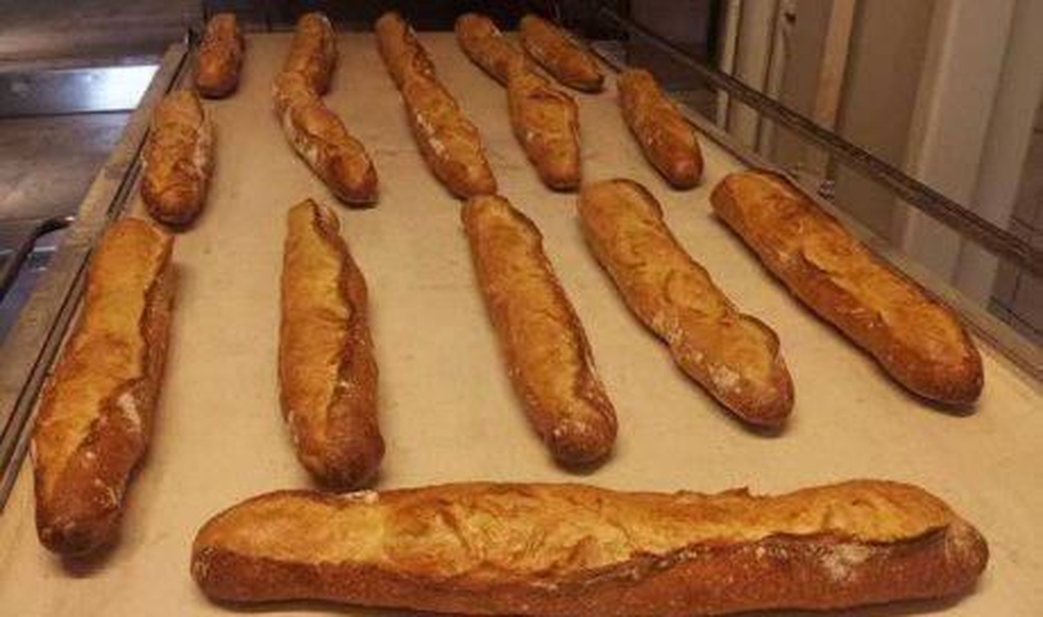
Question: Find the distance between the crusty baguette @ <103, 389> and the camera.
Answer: 4.0 feet.

